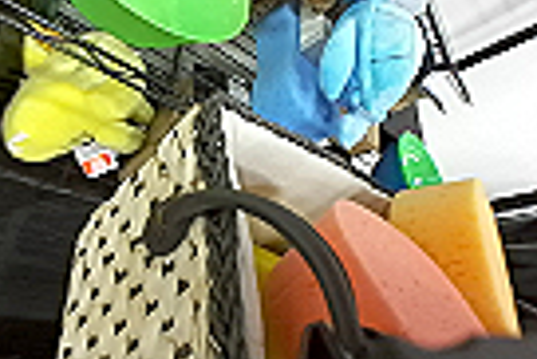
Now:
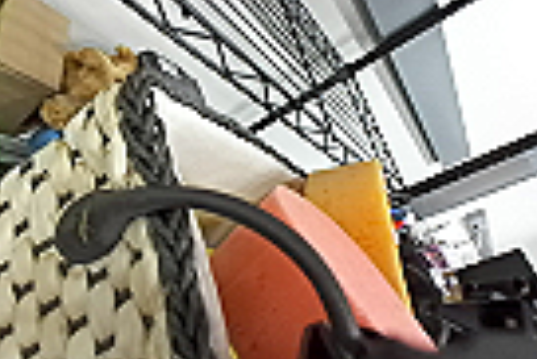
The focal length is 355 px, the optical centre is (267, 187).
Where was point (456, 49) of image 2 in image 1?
out of view
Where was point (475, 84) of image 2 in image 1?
out of view
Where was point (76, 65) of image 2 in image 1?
out of view
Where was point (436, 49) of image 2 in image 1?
out of view
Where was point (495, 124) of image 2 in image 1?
out of view
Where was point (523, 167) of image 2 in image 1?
out of view
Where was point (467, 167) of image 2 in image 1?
out of view
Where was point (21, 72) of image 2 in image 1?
out of view
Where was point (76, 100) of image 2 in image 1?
out of view
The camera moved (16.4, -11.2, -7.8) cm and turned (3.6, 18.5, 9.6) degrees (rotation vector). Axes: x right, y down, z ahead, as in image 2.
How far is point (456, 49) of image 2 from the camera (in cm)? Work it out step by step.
Match in image 1: out of view, so can't triangulate
Depth ≈ 86.5 cm
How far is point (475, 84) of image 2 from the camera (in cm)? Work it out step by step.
Match in image 1: out of view, so can't triangulate
Depth ≈ 100.8 cm
